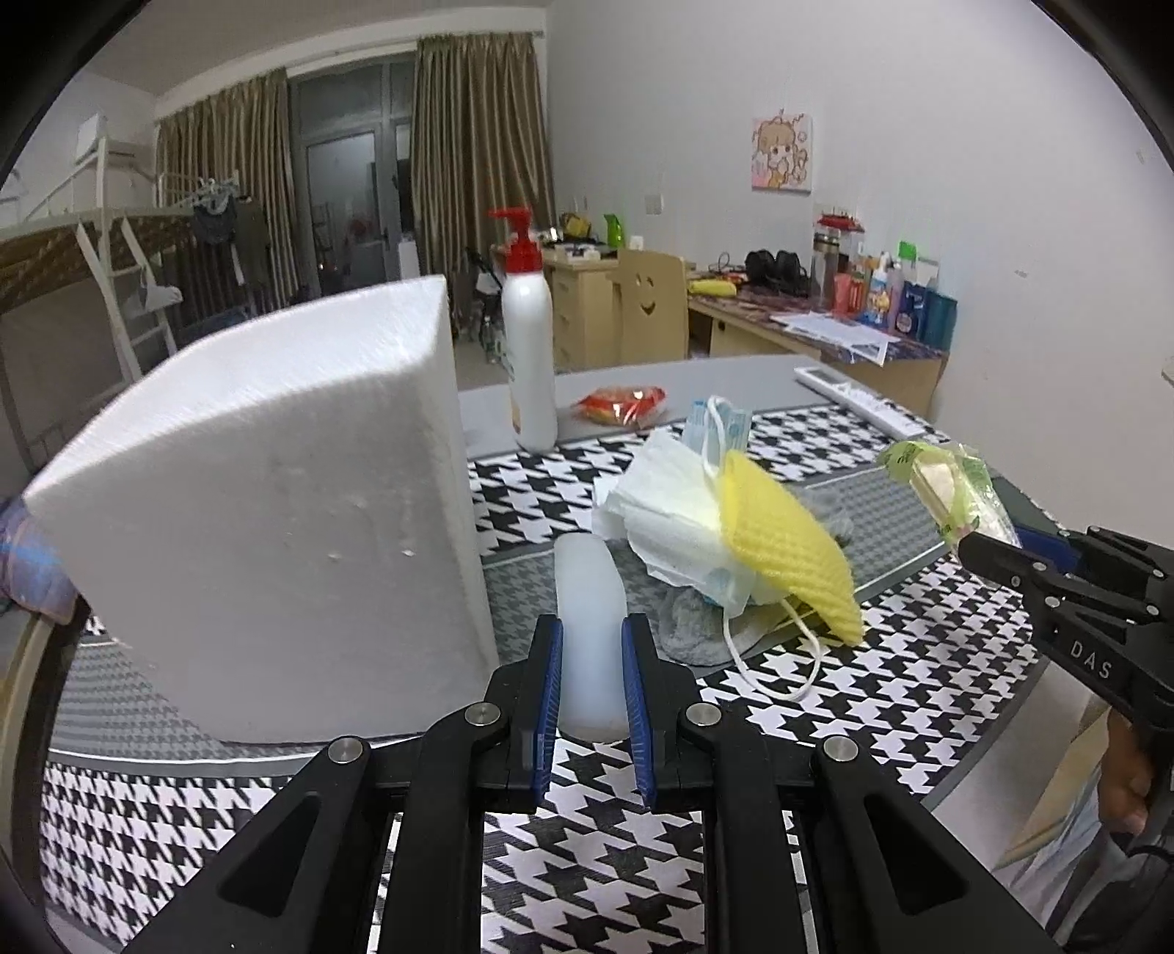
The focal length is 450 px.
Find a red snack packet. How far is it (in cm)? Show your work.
Pixel: (609, 405)
Endpoints: (577, 408), (660, 408)
Span in the image = 660 - 577 = 83 px
Actual span: about 7.8 cm
Distance = focal length * actual span / span in the image = 450 * 7.8 / 83 = 42.3 cm
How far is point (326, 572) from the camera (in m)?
0.110
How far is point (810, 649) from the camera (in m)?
0.216
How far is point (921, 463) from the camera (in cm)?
17.8
